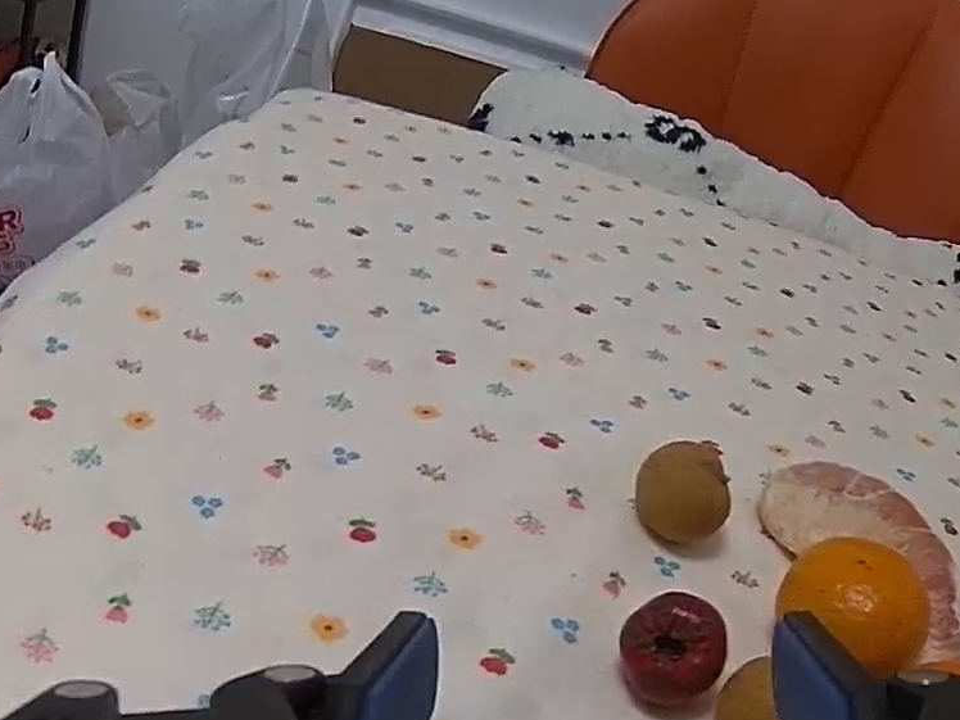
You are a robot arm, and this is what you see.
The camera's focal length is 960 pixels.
In a left-to-right mirrored copy of this picture, which half holds the brown kiwi-like fruit @ (x=680, y=483): left or right?
Answer: Left
Is a right pan the correct fix for the brown kiwi-like fruit @ (x=680, y=483) being off-centre?
Answer: Yes
